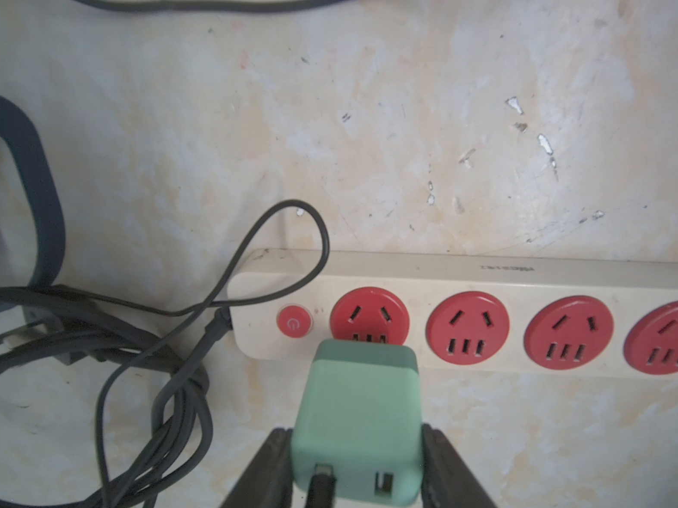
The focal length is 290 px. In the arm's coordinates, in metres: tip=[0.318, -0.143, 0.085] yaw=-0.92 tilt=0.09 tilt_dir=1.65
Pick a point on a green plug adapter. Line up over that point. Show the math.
Green plug adapter: pixel (358, 414)
Going straight down, the gripper lands at: (347, 435)
Gap right in the picture: about 0.004 m
Gap up in the picture: about 0.011 m
Picture right, in the arm's axes = (cos(yaw), sin(yaw)) = (cos(-0.92), sin(-0.92)) = (0.606, -0.796)
Picture up, in the arm's axes = (-sin(yaw), cos(yaw)) = (0.796, 0.606)
Move = gap right * picture right + gap up * picture up = 0.004 * (0.606, -0.796) + 0.011 * (0.796, 0.606) = (0.011, 0.003) m
Goal = tip + move = (0.318, -0.143) + (0.011, 0.003) = (0.329, -0.140) m
Distance to move = sqrt(0.011^2 + 0.003^2) = 0.011 m
Lined up to begin with (within 0.02 m)? 0.011 < 0.02, so yes
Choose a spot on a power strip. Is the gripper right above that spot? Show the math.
Power strip: pixel (550, 278)
Going straight down, the gripper lands at: (347, 435)
Gap right in the picture: about 0.088 m
Gap up in the picture: about 0.028 m
Picture right, in the arm's axes = (cos(yaw), sin(yaw)) = (cos(-0.92), sin(-0.92)) = (0.606, -0.796)
Picture up, in the arm's axes = (-sin(yaw), cos(yaw)) = (0.796, 0.606)
Move = gap right * picture right + gap up * picture up = 0.088 * (0.606, -0.796) + 0.028 * (0.796, 0.606) = (0.076, -0.053) m
Goal = tip + move = (0.318, -0.143) + (0.076, -0.053) = (0.394, -0.196) m
Distance to move = sqrt(0.076^2 + (-0.053)^2) = 0.093 m
Lined up (within 0.02 m)? 0.093 >= 0.02, so no
